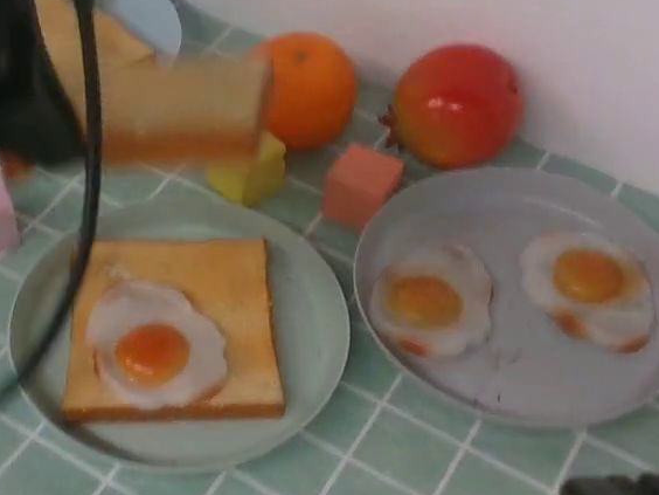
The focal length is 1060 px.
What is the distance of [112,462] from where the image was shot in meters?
0.520

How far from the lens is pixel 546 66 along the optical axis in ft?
2.209

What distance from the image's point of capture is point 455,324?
0.604m

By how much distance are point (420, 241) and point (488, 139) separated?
0.073 metres

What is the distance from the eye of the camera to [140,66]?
512 mm

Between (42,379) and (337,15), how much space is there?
0.326 meters

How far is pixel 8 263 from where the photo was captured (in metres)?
0.614

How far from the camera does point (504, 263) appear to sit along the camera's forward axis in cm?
64.2

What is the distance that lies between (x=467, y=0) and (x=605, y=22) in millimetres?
83

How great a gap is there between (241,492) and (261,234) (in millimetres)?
165

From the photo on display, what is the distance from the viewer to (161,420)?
54.8cm

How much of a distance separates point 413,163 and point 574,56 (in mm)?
114

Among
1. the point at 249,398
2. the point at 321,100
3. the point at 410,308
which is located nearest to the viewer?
the point at 249,398

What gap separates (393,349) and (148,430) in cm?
14.3

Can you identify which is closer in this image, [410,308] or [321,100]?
[410,308]

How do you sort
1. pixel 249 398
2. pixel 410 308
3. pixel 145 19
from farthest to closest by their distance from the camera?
pixel 145 19 > pixel 410 308 > pixel 249 398

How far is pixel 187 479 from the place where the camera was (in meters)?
0.533

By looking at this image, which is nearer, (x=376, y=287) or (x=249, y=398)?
(x=249, y=398)

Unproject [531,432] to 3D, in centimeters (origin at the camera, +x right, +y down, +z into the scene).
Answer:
(10.6, 9.8, 57.2)

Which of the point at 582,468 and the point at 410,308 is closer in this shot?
the point at 582,468

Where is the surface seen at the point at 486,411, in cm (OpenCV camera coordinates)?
(8.2, 8.7, 56.8)

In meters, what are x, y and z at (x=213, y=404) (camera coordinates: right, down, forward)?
(-0.060, 0.081, 0.543)

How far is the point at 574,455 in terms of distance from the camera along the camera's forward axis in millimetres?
565
